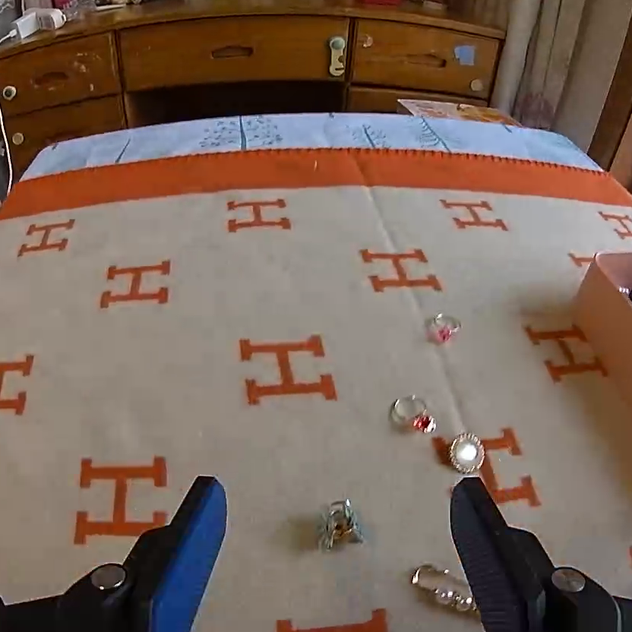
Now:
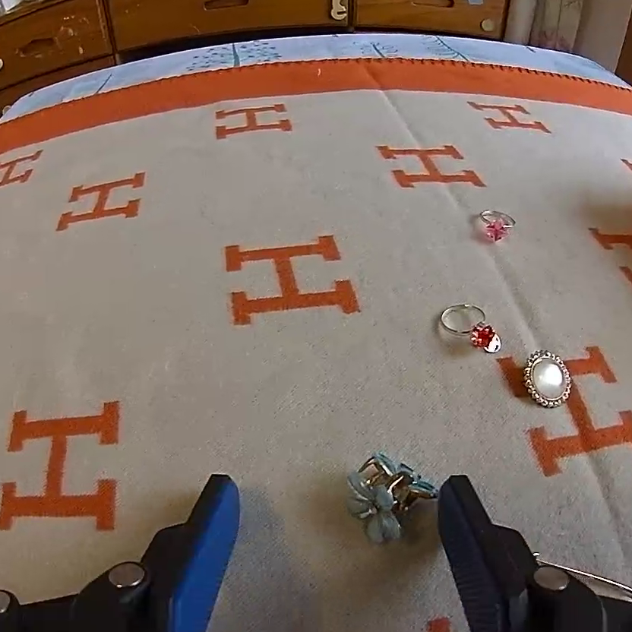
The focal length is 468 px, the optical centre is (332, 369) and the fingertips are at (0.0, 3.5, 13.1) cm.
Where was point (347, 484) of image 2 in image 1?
[322, 521]
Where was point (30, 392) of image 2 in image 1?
[94, 443]
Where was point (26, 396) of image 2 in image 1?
[91, 446]
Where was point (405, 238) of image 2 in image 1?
[373, 340]
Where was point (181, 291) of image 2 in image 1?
[207, 374]
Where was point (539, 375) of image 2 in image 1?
[459, 451]
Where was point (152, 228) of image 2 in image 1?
[180, 316]
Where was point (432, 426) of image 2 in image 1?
[381, 484]
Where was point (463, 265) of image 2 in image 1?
[415, 363]
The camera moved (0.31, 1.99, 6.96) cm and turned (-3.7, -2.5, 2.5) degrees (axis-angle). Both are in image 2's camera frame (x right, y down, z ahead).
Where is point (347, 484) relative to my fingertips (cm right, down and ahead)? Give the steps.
In image 1: (322, 521)
Lens distortion: small
With the camera's turn undone = (322, 521) rotated by (3.7, 2.5, -2.5) degrees = (348, 488)
Shift in y = 488 - 484 = 4 px, too small to triangulate
Estimated depth ≈ 13.0 cm
Right of the camera = (x - centre x) * depth / focal length = (347 - 332) * 13.0 / 468 = 0.4 cm
Down from the camera = (y - centre y) * depth / focal length = (484 - 369) * 13.0 / 468 = 3.2 cm
Offset = (right, down, depth) - fingertips = (0.4, 3.2, 13.0) - (0.0, 3.5, 13.1) = (0.4, -0.3, -0.1) cm
Is that point where the fingertips would close? yes
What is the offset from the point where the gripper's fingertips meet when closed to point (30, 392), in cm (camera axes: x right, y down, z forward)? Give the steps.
In image 1: (94, 443)
Lens distortion: too large to triangulate
Estimated depth ≈ 14.6 cm
Right of the camera ≈ -11.1 cm
Down from the camera ≈ 0.8 cm
Offset = (right, down, depth) - fingertips = (-11.1, 0.8, 14.6) - (0.0, 3.5, 13.1) = (-11.1, -2.7, 1.5) cm
Is that point where the fingertips would close? no
